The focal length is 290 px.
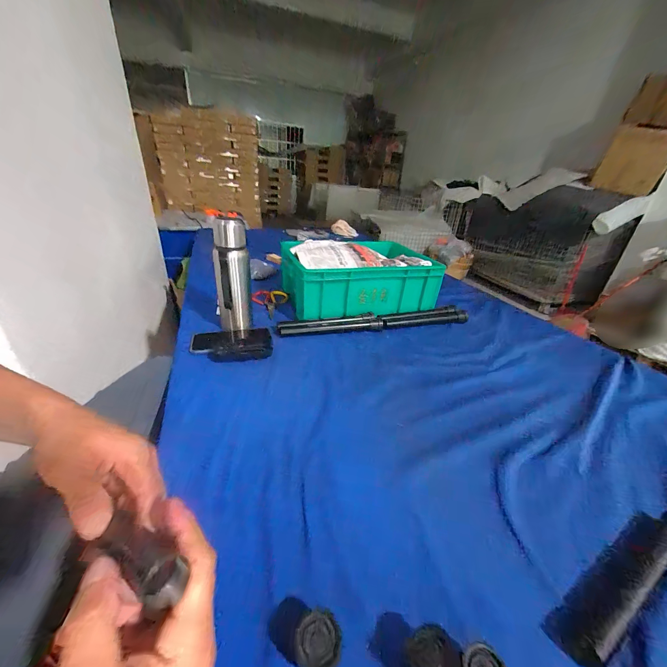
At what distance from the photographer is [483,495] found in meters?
0.362

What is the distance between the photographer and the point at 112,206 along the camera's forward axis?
124.6 cm

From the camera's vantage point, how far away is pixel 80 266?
113.7 centimetres

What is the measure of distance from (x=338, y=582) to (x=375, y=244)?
87.0cm

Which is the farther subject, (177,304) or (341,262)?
(177,304)

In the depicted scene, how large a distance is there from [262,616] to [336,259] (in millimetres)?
656

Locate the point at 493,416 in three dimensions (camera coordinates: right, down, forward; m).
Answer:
(0.264, 0.137, 0.477)

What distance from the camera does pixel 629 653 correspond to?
236 millimetres

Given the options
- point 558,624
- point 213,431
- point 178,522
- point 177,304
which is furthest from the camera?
point 177,304

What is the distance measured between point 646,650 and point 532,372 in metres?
0.432

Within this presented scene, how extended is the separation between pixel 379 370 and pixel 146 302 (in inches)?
49.02

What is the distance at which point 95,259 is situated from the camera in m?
1.172

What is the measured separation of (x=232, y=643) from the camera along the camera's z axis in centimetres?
24.9

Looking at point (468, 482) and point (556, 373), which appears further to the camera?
point (556, 373)

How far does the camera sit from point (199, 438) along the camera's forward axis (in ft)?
1.356

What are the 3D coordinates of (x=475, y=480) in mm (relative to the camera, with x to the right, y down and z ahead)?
(185, 192, 378)

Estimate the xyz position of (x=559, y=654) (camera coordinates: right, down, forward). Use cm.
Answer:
(18.6, 26.4, 23.8)

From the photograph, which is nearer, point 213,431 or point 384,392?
point 213,431

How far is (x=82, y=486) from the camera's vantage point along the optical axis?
0.228 meters

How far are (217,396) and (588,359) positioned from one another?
2.541 ft

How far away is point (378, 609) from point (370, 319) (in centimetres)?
54.2

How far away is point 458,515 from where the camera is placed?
0.338 meters

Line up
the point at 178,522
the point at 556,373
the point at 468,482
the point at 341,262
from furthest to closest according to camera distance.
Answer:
1. the point at 341,262
2. the point at 556,373
3. the point at 468,482
4. the point at 178,522
